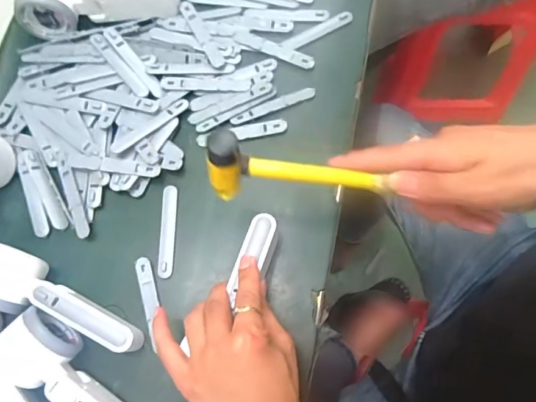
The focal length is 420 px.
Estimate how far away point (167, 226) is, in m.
0.424
